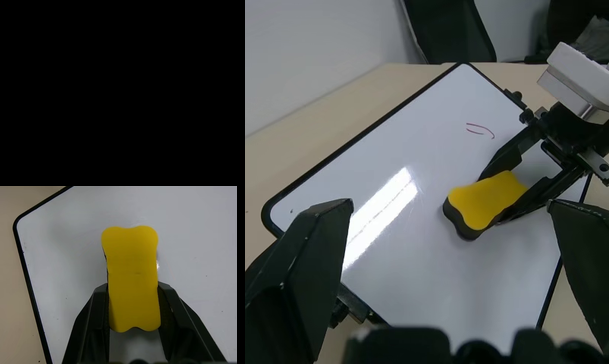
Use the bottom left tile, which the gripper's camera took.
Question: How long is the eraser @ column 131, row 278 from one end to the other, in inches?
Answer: 2.3 in

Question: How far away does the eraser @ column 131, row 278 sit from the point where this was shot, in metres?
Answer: 0.085 m

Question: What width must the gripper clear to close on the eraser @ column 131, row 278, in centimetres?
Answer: 2.9 cm

